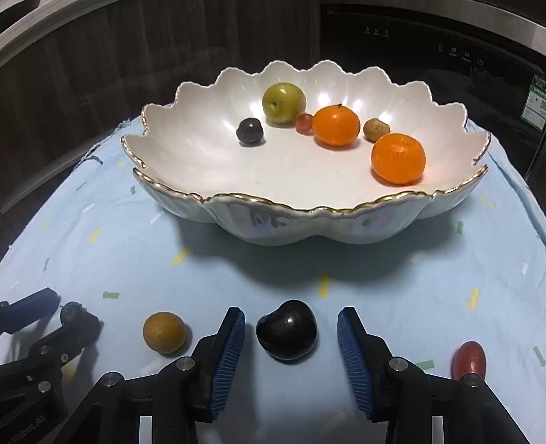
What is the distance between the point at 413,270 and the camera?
0.466 ft

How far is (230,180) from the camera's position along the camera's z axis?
21.2cm

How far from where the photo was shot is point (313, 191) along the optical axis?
7.62 inches

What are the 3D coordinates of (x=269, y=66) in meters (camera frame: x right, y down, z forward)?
(-0.008, -0.195, 0.288)

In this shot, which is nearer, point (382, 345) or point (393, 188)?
point (382, 345)

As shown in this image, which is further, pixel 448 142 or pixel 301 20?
pixel 301 20

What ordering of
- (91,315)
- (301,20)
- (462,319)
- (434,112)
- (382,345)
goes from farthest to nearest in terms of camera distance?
(301,20)
(434,112)
(91,315)
(462,319)
(382,345)

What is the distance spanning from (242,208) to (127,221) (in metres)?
0.149

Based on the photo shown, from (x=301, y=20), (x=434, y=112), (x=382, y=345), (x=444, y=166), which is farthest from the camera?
(x=301, y=20)

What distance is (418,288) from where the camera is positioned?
0.133 m

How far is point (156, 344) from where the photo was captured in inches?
4.34

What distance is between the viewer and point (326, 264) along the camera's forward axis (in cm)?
15.3

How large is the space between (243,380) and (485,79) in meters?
0.510

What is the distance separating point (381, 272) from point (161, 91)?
0.621 meters

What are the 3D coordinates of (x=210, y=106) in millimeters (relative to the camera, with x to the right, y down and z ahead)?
(-70, -128, 264)

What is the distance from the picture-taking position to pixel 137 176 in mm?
120

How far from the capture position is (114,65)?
0.431 metres

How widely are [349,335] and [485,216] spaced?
170 mm

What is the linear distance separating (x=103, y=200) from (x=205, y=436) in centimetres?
22.9

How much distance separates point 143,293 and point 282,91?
0.751ft

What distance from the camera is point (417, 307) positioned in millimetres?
124

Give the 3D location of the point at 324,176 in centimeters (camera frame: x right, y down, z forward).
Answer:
(4.1, -3.6, 20.6)
